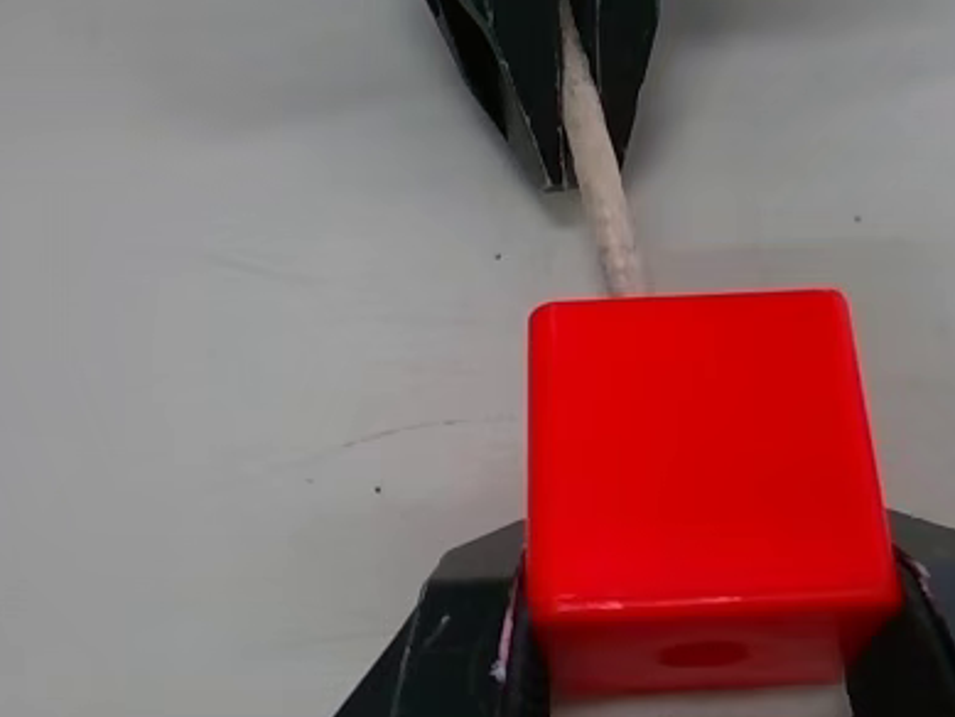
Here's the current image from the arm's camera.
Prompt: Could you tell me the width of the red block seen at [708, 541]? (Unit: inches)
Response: Around 1.1 in

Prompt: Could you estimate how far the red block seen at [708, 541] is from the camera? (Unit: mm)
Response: Around 74 mm

